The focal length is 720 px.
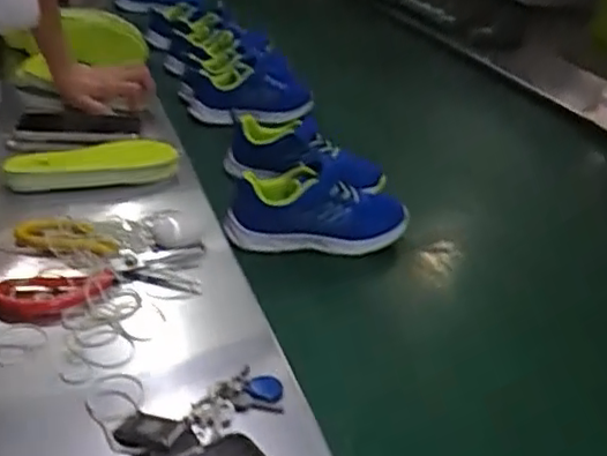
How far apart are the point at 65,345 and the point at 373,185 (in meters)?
0.494

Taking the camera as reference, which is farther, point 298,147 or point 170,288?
point 298,147

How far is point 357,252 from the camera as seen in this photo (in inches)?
32.90

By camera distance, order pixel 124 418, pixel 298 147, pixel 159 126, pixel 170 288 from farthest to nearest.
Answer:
pixel 159 126 → pixel 298 147 → pixel 170 288 → pixel 124 418

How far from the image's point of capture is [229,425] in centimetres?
53.5

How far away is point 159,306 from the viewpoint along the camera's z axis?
0.663 m

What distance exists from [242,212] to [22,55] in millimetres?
573

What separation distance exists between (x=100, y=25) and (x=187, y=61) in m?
0.175

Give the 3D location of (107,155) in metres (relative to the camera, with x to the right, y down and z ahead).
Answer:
(-0.241, -0.090, 0.885)

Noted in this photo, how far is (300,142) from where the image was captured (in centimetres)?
94.3

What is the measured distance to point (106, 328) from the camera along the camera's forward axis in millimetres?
615

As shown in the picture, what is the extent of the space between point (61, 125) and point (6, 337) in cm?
48.7

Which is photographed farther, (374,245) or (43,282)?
(374,245)

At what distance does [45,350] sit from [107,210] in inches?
10.74

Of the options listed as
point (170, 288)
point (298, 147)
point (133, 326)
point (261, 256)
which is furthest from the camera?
point (298, 147)

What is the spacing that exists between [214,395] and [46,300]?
0.625 feet

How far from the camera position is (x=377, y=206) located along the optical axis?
86.4 centimetres

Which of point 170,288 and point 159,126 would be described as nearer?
point 170,288

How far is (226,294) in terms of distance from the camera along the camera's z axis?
675 millimetres

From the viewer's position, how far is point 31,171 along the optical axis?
821 millimetres

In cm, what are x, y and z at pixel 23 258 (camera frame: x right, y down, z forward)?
(-27.4, 2.9, 70.7)

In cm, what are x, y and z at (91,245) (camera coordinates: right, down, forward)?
(-21.3, 1.7, 72.3)

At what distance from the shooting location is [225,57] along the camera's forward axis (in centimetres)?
126.8
